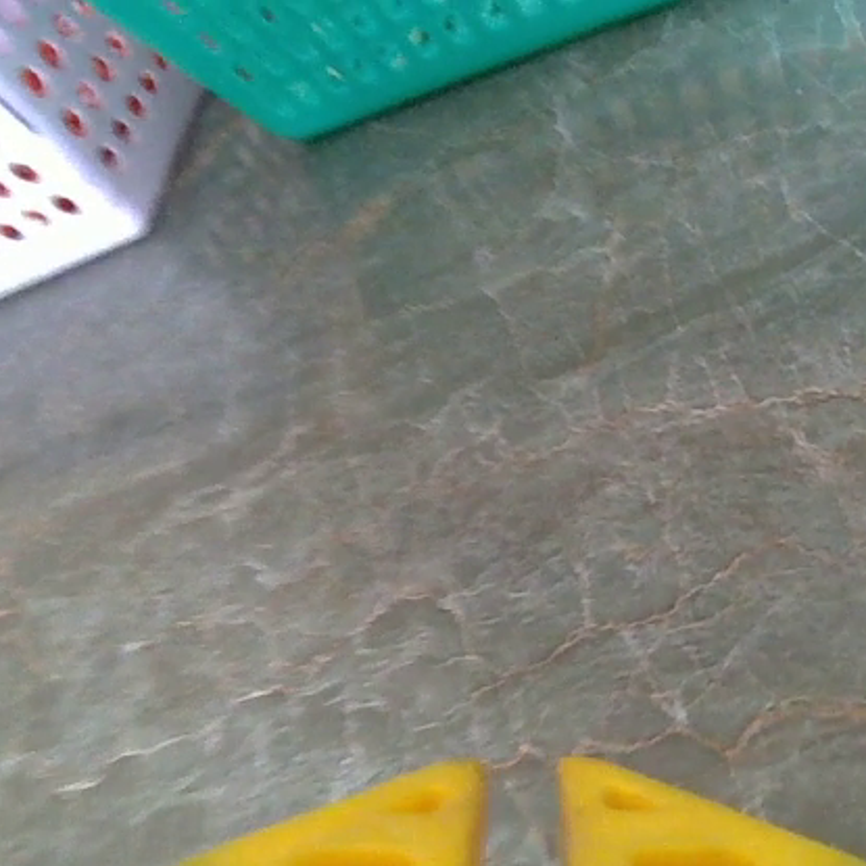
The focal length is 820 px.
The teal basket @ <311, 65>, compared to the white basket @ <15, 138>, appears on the right side in the image.
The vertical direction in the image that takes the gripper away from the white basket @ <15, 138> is down.
